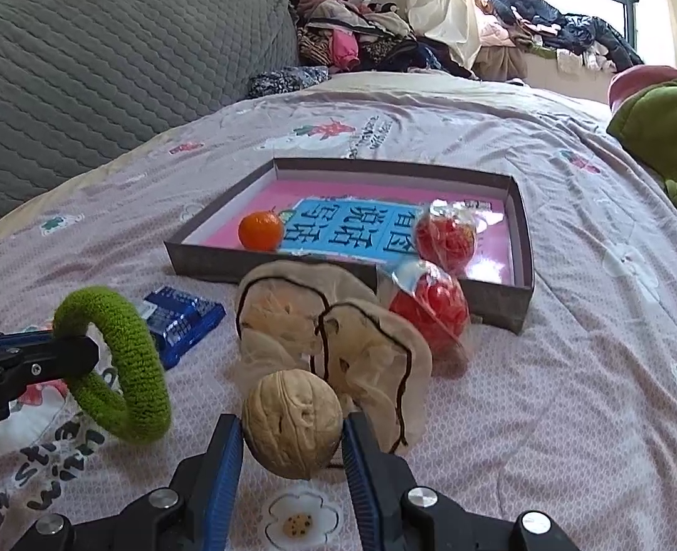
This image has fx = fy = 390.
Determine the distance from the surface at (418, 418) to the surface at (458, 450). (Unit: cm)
Around 3.2 cm.
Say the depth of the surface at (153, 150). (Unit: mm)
714 mm from the camera.
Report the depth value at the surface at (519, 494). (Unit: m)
Around 0.143 m.
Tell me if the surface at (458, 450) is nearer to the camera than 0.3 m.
yep
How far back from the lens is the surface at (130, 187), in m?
It's roughly 0.538 m from the lens.
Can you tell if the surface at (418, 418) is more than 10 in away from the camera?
nope
